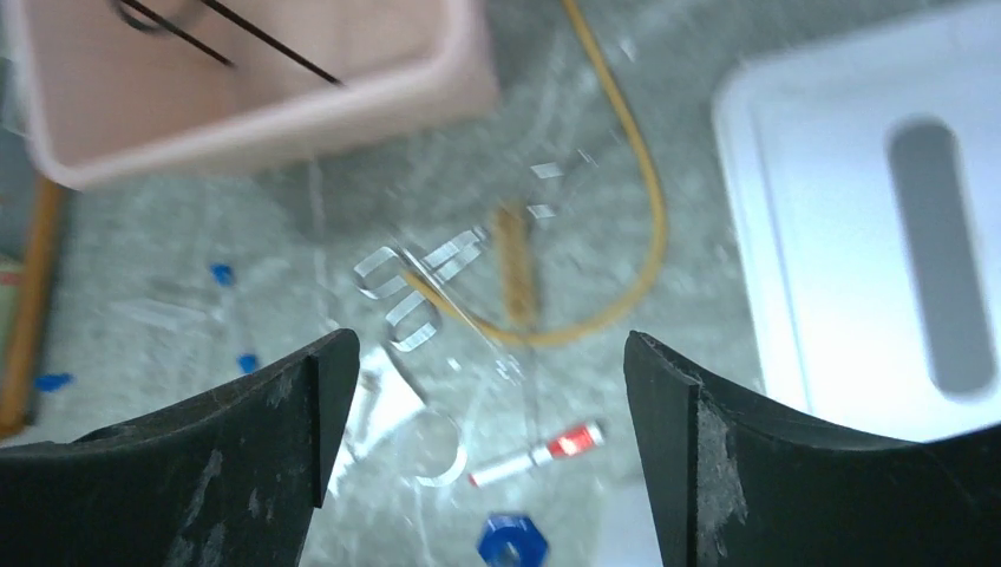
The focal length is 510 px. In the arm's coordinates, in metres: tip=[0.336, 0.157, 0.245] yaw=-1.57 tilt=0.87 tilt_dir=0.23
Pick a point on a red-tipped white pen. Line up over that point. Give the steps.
Red-tipped white pen: at (578, 440)
Where the gripper would land: (588, 297)
Gap right in the picture: about -0.006 m
Gap up in the picture: about -0.107 m
Picture right, in the arm's axes = (cos(yaw), sin(yaw)) = (cos(-1.57), sin(-1.57)) = (0.001, -1.000)
Picture up, in the arm's axes = (-sin(yaw), cos(yaw)) = (1.000, 0.001)
Move = gap right * picture right + gap up * picture up = -0.006 * (0.001, -1.000) + (-0.107) * (1.000, 0.001) = (-0.107, 0.006) m
New position = tip + move = (0.336, 0.157) + (-0.107, 0.006) = (0.229, 0.163) m
Length of the move = sqrt((-0.107)^2 + 0.006^2) = 0.107 m
Lined up before the move (within 0.02 m)? 0.107 >= 0.02, so no
